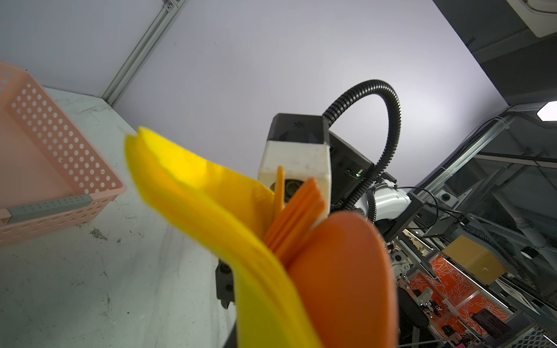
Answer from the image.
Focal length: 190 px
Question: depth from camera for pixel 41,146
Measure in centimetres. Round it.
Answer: 36

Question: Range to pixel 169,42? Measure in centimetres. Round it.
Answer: 67

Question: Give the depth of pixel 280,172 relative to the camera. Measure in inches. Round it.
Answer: 3

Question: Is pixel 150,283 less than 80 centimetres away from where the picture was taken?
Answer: yes

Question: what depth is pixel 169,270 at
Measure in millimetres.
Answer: 388

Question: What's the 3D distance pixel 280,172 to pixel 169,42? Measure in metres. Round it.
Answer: 0.80

